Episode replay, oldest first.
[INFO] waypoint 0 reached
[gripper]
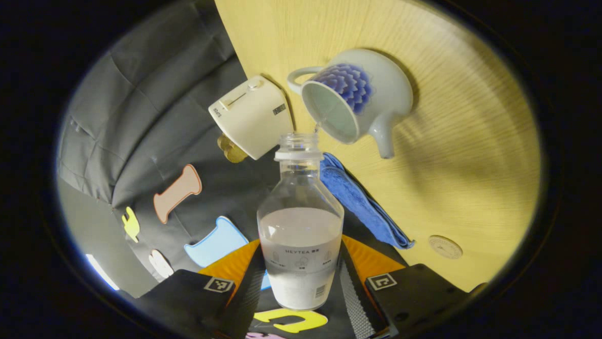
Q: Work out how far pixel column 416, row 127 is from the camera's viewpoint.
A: Roughly 5.3 inches
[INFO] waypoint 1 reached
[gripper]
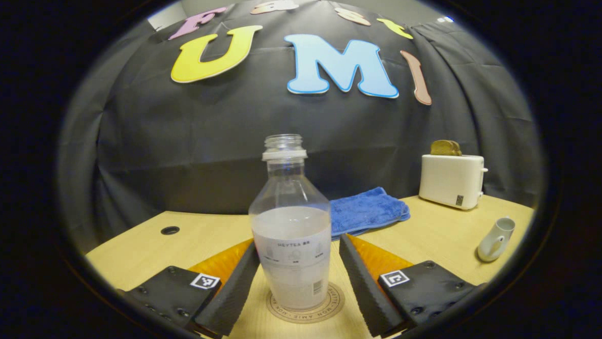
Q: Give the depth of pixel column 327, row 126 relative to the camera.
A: Roughly 17.2 inches
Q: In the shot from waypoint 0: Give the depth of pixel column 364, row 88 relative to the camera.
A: Roughly 3.6 inches
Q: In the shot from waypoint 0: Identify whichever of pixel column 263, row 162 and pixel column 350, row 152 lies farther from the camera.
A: Pixel column 263, row 162
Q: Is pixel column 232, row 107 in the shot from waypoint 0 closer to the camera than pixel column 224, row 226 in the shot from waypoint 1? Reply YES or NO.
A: YES
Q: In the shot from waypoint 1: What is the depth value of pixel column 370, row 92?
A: Roughly 17.2 inches
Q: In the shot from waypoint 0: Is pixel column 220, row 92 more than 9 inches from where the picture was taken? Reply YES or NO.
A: YES
